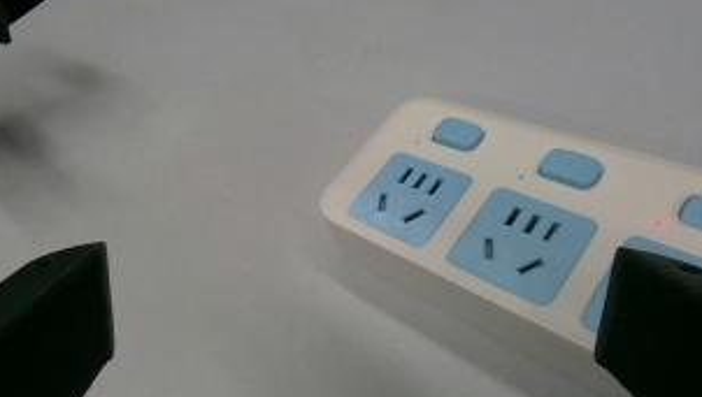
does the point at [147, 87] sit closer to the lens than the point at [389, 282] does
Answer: no
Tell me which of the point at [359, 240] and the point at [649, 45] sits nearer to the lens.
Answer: the point at [359, 240]
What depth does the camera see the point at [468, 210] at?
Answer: 175 millimetres
